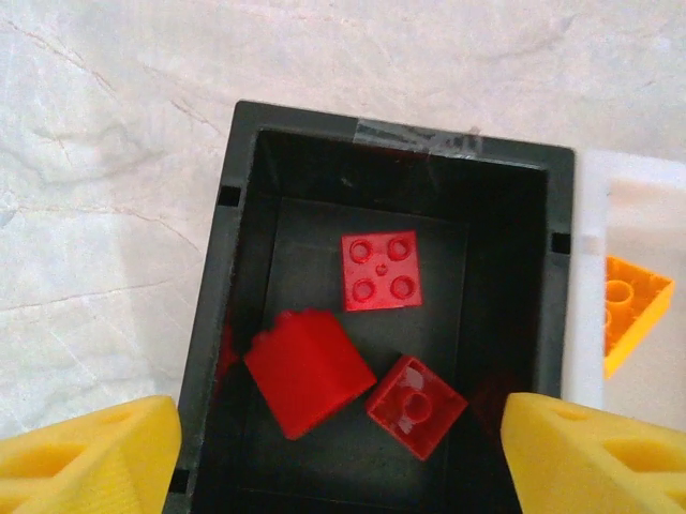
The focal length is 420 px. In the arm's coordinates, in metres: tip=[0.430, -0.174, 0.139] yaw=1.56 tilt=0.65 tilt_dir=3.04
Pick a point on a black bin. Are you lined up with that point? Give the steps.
Black bin: pixel (299, 123)
Going straight down, the gripper lands at: (326, 383)
Gap right in the image: about -0.011 m
Gap up in the image: about 0.090 m
Image right, in the arm's axes = (cos(yaw), sin(yaw)) = (cos(1.56), sin(1.56)) = (0.011, 1.000)
Image up, in the arm's axes = (-sin(yaw), cos(yaw)) = (-1.000, 0.011)
Move = gap right * image right + gap up * image up = -0.011 * (0.011, 1.000) + 0.090 * (-1.000, 0.011) = (-0.090, -0.010) m
Goal = tip + move = (0.430, -0.174) + (-0.090, -0.010) = (0.340, -0.184) m
Distance to move = sqrt((-0.090)^2 + (-0.010)^2) = 0.091 m
Lined up (within 0.02 m)? 0.091 >= 0.02, so no
